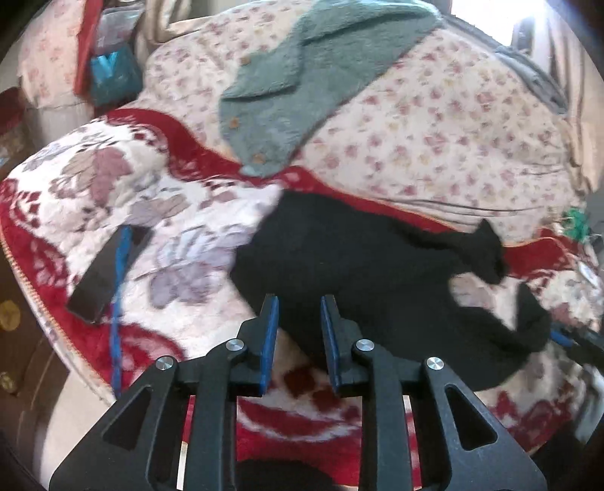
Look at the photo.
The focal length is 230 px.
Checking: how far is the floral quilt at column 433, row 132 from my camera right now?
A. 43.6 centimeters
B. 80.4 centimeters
A
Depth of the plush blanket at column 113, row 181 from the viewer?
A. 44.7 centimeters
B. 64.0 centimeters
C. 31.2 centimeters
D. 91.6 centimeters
C
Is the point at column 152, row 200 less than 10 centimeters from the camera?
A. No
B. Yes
A
